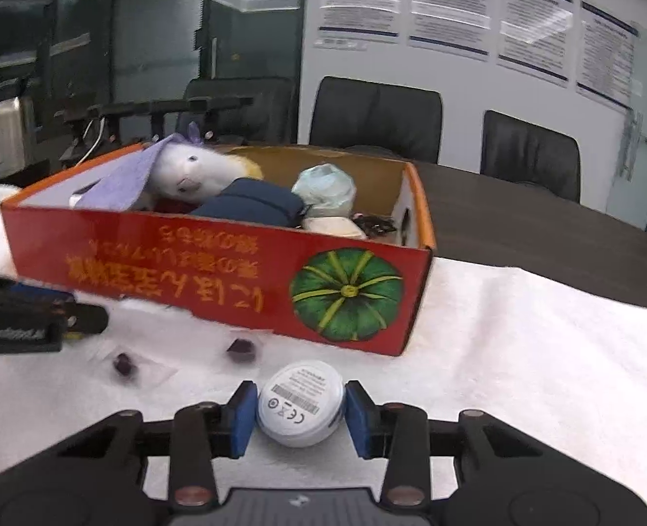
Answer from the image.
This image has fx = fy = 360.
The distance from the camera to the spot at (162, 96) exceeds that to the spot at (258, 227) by 2667 millimetres.
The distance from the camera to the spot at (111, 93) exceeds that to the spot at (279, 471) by 2766 millimetres.
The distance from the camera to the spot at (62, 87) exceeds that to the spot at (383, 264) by 2743 millimetres.
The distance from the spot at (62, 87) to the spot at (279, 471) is 4500 millimetres.
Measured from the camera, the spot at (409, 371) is 189 millimetres away.
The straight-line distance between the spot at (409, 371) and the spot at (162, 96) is 3440 millimetres.
